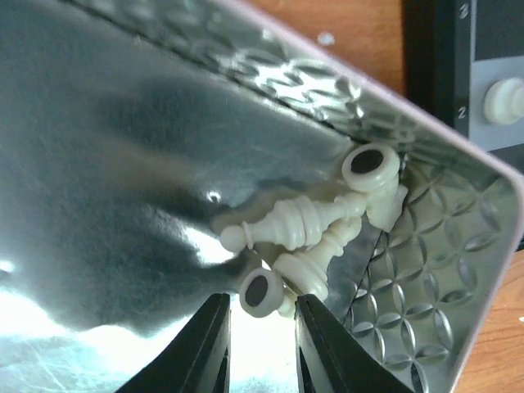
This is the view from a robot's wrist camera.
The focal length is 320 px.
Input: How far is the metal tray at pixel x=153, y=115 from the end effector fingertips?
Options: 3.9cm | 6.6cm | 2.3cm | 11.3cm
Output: 6.6cm
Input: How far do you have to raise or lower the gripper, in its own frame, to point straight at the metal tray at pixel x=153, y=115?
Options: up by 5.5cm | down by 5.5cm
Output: up by 5.5cm
